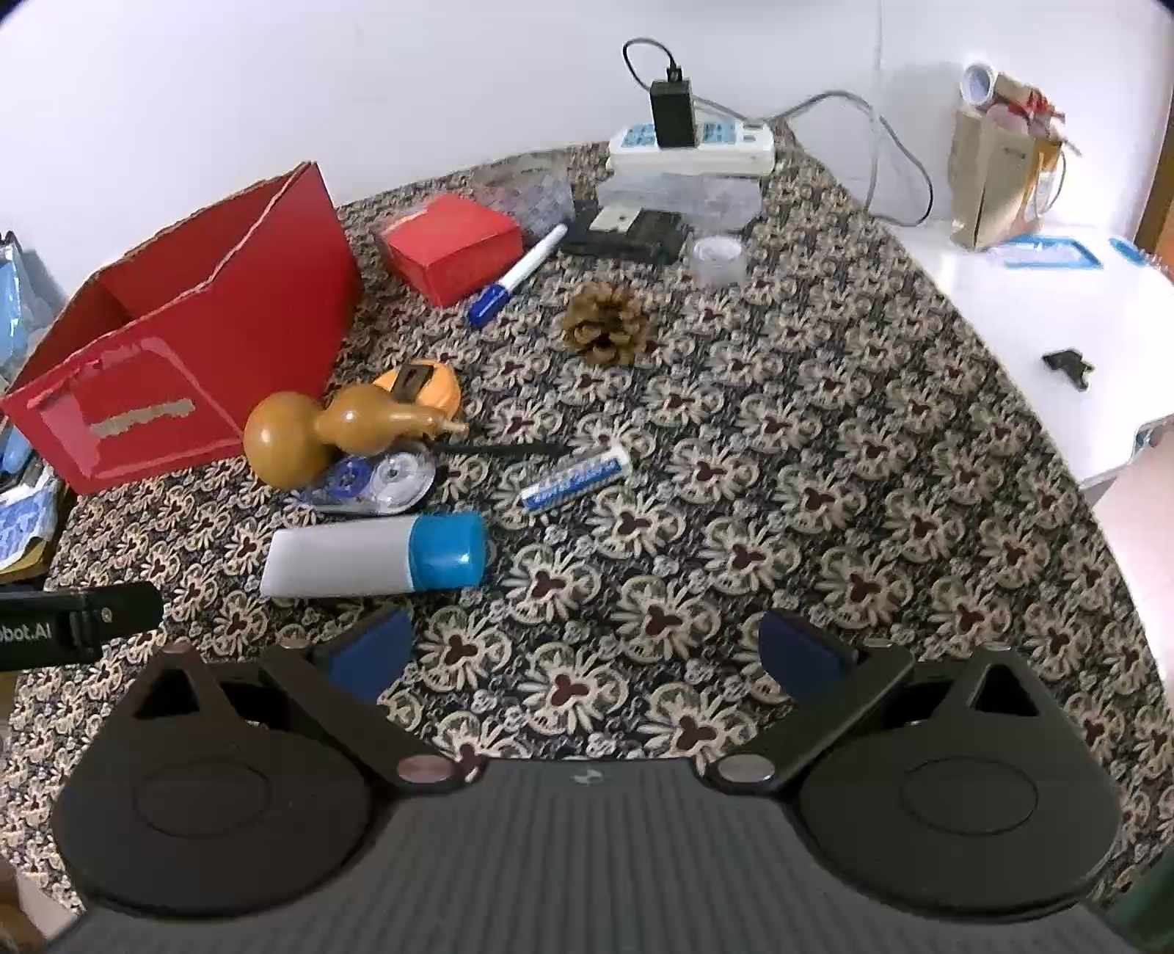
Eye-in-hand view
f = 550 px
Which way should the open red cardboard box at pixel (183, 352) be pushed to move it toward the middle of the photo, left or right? right
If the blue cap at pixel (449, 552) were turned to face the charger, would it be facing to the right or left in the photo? right
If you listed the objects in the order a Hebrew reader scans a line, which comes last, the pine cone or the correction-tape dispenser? the correction-tape dispenser
